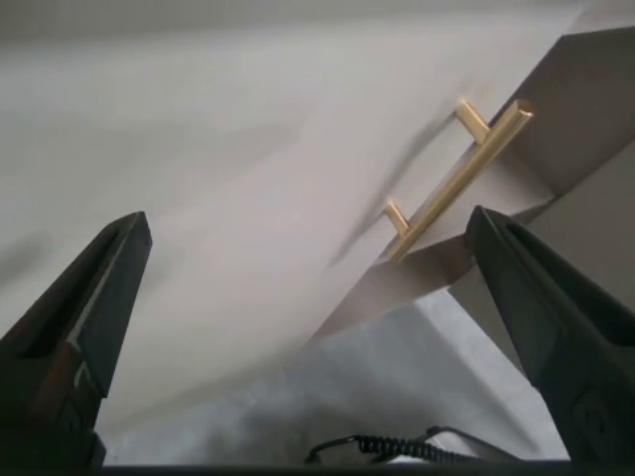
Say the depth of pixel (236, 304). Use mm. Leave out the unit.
340

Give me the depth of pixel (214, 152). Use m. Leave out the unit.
0.168

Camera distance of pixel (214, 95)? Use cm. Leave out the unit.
14.3

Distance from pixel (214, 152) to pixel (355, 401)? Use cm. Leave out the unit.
75.7

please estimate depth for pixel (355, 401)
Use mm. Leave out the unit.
831

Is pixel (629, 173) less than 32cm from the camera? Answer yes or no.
No.

